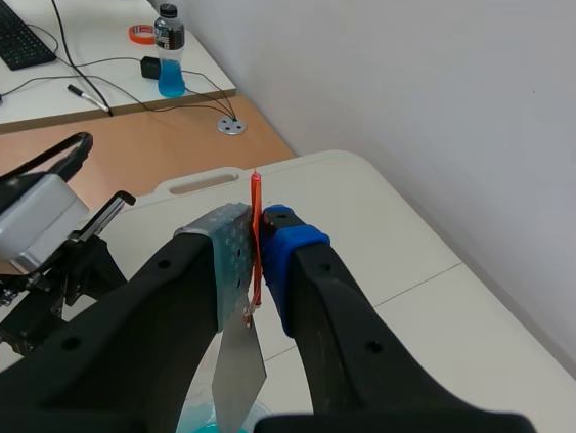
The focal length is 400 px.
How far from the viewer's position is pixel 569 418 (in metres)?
0.45

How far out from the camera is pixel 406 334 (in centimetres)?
49.0

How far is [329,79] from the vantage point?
81.7 cm

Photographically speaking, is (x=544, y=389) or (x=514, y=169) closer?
(x=544, y=389)

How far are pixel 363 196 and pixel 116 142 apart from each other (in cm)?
60.1

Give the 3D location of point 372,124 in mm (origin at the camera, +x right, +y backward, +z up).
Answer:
(161, -754, 174)

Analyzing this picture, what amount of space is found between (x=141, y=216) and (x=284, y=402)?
0.29 m

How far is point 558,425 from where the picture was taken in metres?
0.44

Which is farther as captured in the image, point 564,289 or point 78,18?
point 78,18

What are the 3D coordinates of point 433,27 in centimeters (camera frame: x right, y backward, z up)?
(21.6, -58.2, 28.1)

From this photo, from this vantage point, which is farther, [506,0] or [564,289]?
[564,289]

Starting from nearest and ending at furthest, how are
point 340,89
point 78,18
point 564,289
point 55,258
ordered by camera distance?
point 55,258 → point 564,289 → point 340,89 → point 78,18

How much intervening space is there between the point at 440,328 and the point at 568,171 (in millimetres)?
255

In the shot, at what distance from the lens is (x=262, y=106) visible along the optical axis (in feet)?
3.57

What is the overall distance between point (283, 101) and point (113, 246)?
0.62 metres

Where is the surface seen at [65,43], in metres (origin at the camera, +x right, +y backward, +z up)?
(-0.625, -1.120, 0.488)

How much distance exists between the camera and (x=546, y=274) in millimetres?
556

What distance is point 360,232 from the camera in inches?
23.05

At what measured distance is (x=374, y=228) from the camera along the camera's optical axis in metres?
0.60

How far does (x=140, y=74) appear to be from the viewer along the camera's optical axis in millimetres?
1091

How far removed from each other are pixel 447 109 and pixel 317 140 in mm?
359

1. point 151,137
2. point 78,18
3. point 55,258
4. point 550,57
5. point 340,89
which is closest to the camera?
point 55,258

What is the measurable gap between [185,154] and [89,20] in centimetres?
66.5
